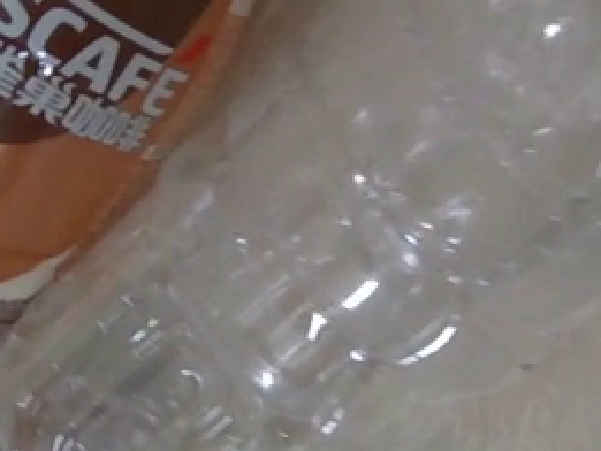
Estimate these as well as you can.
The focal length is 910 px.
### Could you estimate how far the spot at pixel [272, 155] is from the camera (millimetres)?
133 mm

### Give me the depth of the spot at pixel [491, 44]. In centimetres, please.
11.9 cm

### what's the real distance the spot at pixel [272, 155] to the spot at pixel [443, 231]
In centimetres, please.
2.8 cm

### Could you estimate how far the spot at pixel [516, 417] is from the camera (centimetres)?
17.0 cm

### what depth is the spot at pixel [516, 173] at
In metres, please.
0.120 m

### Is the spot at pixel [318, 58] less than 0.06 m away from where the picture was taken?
No

